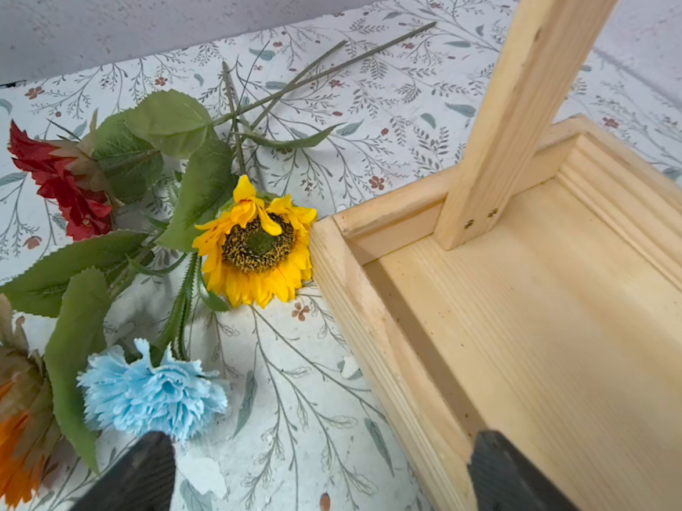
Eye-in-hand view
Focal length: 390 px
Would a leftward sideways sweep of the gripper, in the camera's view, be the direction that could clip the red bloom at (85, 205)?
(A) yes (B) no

A

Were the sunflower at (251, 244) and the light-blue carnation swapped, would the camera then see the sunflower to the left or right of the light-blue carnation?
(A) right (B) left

B

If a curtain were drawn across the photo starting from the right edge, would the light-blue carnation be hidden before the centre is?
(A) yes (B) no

B

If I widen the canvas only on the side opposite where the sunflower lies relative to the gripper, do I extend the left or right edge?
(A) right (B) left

A

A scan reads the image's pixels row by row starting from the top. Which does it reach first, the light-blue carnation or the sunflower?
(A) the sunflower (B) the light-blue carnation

A

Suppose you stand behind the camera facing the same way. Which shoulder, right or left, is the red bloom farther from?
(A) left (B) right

B

